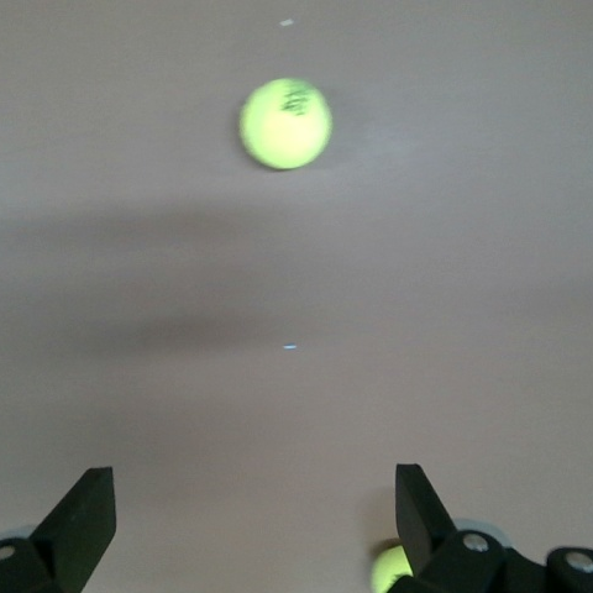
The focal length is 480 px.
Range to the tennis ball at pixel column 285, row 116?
In this image, the depth of the tennis ball at pixel column 285, row 116 is roughly 14.1 inches.
